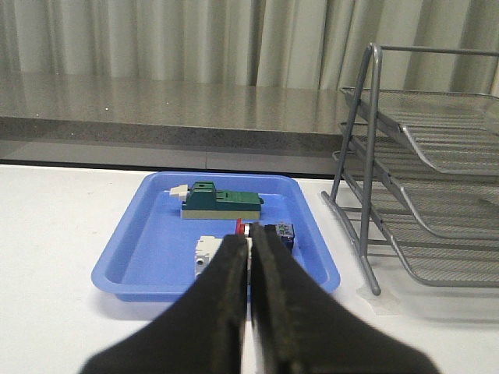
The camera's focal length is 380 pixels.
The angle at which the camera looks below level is 23 deg.
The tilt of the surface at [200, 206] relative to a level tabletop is 87 deg.
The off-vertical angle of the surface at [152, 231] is 89 deg.
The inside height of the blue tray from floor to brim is 1.1 inches.
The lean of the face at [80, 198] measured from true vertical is 90 deg.
